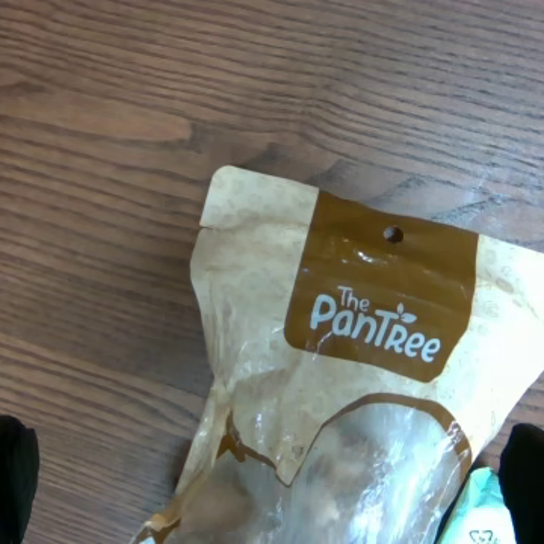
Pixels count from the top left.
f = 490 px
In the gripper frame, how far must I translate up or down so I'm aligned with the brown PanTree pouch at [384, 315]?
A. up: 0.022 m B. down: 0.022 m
B
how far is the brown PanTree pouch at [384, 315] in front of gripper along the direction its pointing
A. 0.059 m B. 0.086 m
B
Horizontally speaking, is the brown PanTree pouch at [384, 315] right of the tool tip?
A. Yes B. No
A
